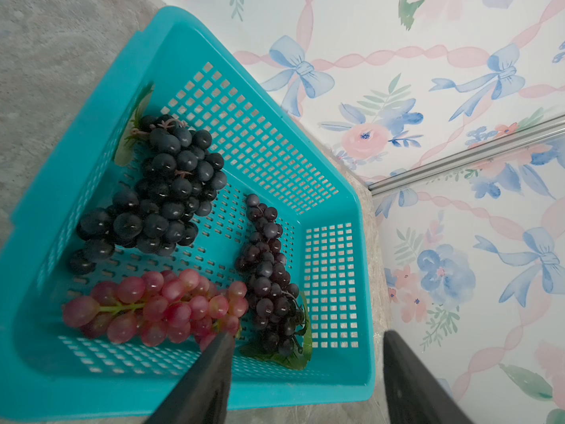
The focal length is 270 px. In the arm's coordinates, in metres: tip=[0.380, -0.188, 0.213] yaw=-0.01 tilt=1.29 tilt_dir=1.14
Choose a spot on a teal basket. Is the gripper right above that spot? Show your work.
Teal basket: pixel (32, 371)
Going straight down, the gripper lands at: (131, 358)
Error right in the picture ≈ -0.051 m
Error up in the picture ≈ -0.009 m
Picture right, in the arm's axes = (cos(yaw), sin(yaw)) = (cos(-0.01), sin(-0.01)) = (1.000, -0.010)
Picture up, in the arm's axes = (-sin(yaw), cos(yaw)) = (0.010, 1.000)
Move = error right * picture right + error up * picture up = -0.051 * (1.000, -0.010) + (-0.009) * (0.010, 1.000) = (-0.051, -0.008) m
Target = tip + move = (0.380, -0.188) + (-0.051, -0.008) = (0.329, -0.196) m
Length of the move = sqrt((-0.051)^2 + (-0.008)^2) = 0.052 m
Lined up (within 0.02 m)? 0.052 >= 0.02, so no
